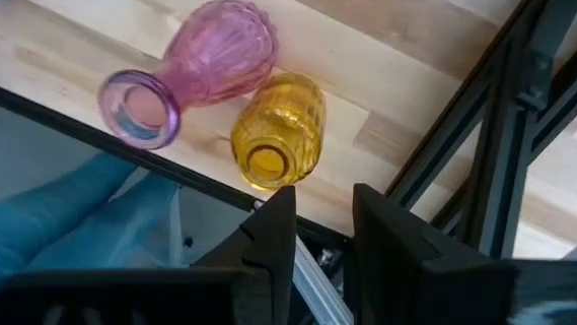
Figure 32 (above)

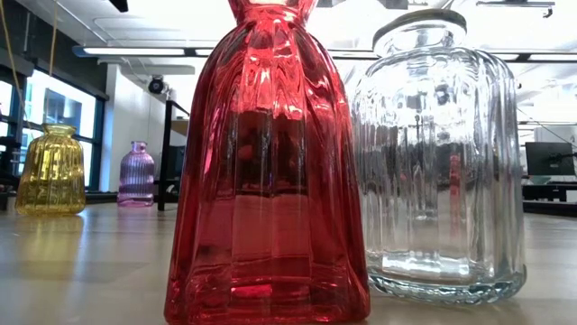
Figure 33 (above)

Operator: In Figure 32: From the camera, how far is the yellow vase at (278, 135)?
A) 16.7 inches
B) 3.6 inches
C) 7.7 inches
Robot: C
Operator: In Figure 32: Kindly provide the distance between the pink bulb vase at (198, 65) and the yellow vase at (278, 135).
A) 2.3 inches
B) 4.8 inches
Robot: A
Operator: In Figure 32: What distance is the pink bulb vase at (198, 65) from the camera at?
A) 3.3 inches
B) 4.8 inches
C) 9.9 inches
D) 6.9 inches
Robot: D
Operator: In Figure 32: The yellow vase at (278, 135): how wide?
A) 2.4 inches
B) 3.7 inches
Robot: A
